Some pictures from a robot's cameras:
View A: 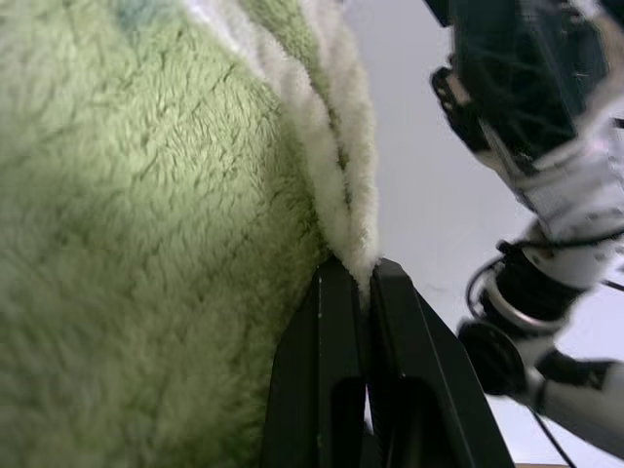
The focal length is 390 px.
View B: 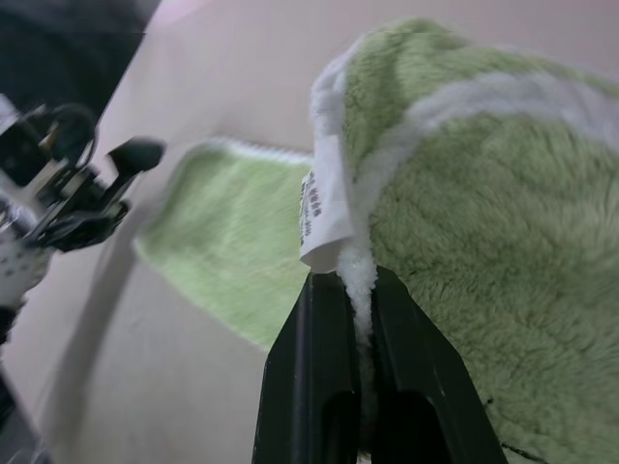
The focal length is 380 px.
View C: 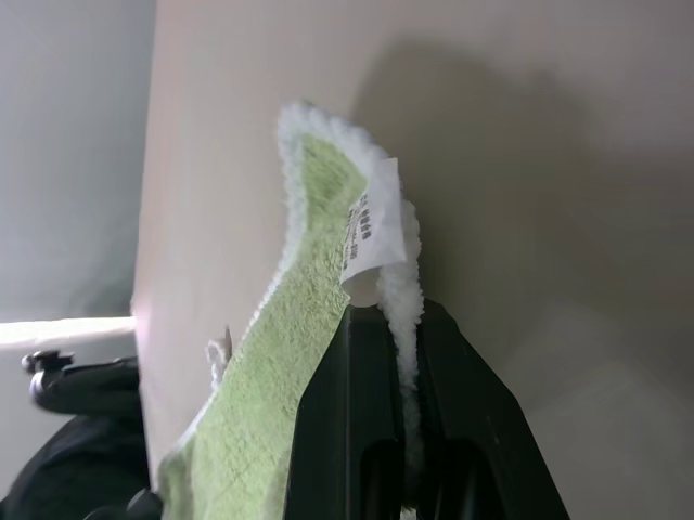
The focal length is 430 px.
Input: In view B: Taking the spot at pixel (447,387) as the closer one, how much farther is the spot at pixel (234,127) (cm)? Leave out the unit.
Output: 27.1
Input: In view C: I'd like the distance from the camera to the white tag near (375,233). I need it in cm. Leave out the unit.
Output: 8.4
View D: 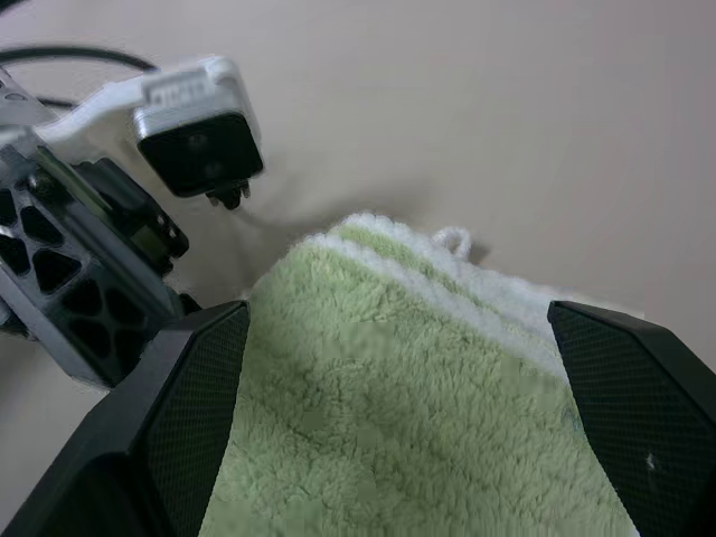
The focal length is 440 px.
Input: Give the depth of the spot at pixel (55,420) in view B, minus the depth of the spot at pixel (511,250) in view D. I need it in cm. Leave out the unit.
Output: 13.3
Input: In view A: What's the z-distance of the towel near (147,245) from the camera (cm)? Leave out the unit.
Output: 7.4
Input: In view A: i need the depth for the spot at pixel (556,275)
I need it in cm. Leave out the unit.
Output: 24.7
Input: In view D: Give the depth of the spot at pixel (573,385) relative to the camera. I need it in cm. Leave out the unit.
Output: 9.4
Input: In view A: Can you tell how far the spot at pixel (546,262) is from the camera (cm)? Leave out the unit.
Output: 24.8
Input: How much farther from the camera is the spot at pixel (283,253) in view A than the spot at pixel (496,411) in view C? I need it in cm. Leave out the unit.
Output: 2.8
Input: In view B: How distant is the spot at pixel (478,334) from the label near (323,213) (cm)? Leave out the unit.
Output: 4.6
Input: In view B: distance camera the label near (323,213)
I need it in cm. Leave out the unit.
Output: 8.5
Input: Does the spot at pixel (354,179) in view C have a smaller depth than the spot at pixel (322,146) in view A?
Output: No.
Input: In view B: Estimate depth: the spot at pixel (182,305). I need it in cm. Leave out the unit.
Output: 28.2
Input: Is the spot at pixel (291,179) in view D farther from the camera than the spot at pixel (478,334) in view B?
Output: Yes.
